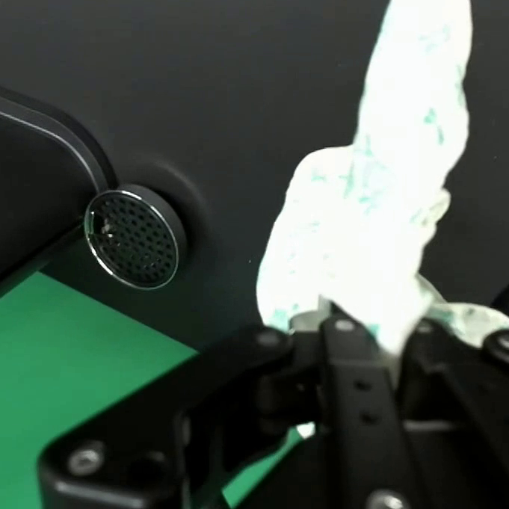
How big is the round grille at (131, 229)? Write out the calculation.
Physical span ≈ 8.8 cm
Endpoints: (106, 191), (166, 282)
Span in pixels = sqrt((166 - 106)^2 + (282 - 191)^2) = 109 px
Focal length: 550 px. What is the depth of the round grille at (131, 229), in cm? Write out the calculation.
Depth = focal length * physical span / span in pixels = 550 * 8.8 / 109 = 44.4 cm
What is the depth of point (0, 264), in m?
0.39
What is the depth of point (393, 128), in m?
0.12
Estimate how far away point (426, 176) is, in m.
0.13
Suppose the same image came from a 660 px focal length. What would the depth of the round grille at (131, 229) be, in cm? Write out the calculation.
Depth = focal length * physical span / span in pixels = 660 * 8.8 / 109 = 53.3 cm
